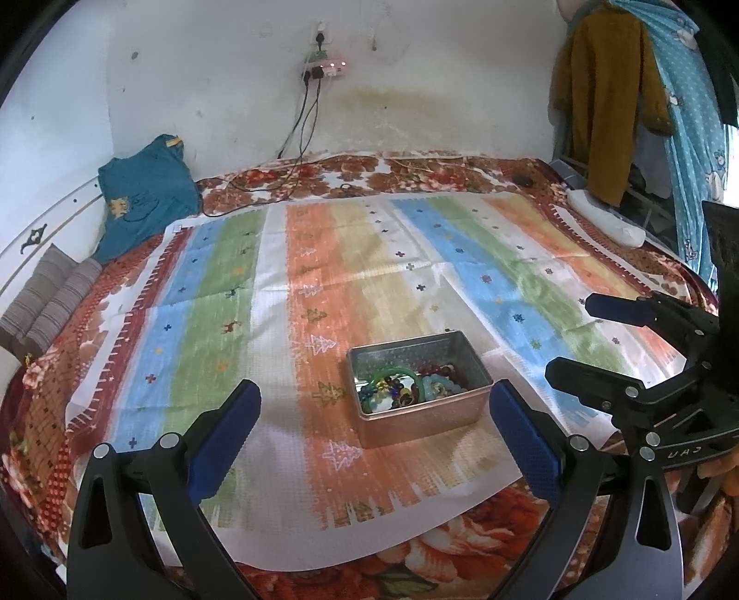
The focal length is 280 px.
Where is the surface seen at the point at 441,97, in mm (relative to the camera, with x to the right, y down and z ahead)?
(277, -862, 926)

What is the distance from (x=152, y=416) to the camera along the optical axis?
265 mm

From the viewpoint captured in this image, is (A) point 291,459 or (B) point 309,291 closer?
(A) point 291,459

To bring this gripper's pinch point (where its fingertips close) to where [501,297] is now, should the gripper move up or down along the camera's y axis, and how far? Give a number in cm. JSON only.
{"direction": "up", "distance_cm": 4.7}

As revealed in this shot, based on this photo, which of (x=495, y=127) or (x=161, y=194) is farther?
(x=495, y=127)

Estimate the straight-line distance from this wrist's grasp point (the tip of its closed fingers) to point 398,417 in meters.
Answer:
0.138

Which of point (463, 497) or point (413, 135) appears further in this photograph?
point (413, 135)

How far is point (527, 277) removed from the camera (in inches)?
21.25

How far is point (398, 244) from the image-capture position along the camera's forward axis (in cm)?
61.2

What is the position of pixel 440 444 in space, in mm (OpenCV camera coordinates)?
(72, 152, 275)

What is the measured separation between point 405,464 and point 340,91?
45.63 inches

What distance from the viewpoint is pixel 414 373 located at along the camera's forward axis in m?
0.350

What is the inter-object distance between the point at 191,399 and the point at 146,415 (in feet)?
0.255

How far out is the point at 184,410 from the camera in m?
0.284

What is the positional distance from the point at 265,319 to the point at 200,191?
776 mm

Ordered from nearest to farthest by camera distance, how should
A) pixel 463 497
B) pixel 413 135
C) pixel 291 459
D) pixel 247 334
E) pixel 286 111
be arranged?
pixel 463 497
pixel 291 459
pixel 247 334
pixel 286 111
pixel 413 135

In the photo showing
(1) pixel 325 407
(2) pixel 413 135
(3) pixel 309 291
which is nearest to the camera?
(1) pixel 325 407

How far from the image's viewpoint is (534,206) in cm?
87.7

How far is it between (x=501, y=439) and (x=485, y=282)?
322 mm

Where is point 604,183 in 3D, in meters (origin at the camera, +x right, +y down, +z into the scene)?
(0.901, -0.473, 0.764)

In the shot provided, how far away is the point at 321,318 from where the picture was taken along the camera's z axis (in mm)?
435

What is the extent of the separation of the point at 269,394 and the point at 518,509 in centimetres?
30.7

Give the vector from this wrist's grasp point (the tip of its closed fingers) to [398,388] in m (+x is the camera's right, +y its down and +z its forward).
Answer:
(0.030, 0.069, 0.209)

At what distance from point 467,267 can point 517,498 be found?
17.09 inches

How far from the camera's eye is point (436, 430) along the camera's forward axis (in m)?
0.282

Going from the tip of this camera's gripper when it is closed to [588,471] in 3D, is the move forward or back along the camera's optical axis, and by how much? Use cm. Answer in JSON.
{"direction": "back", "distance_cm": 8.1}

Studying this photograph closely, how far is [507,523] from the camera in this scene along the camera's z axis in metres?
0.184
